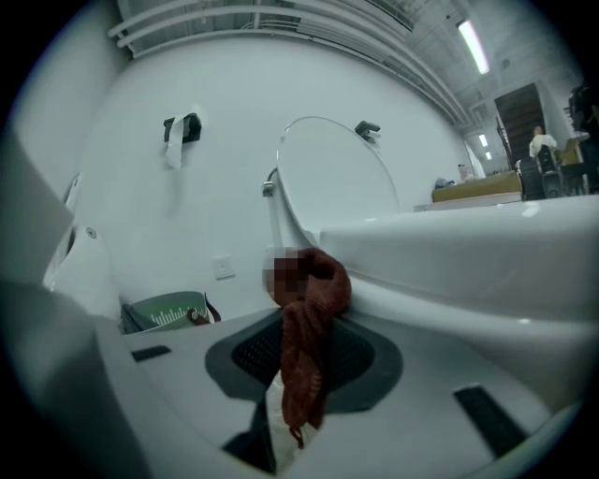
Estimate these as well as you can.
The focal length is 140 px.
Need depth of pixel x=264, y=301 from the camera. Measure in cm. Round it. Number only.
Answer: 62
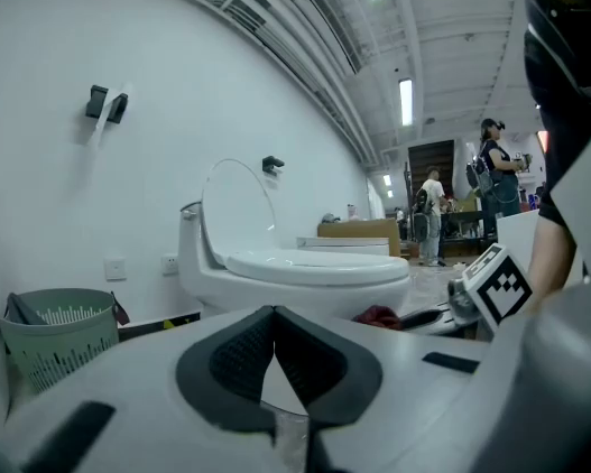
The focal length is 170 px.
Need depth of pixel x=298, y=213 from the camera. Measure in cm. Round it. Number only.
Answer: 164
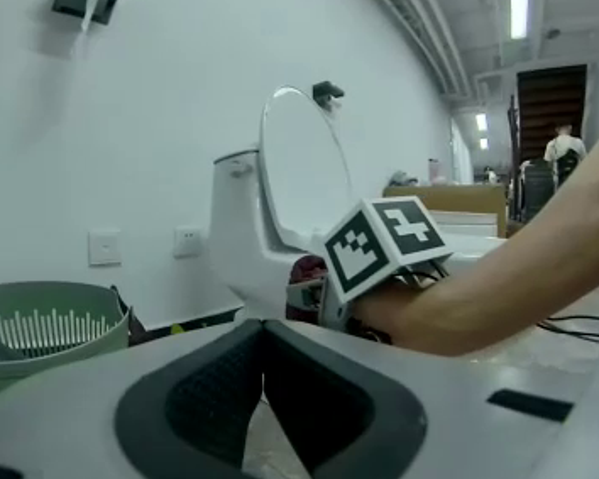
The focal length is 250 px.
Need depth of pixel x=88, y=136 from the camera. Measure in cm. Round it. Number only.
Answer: 50
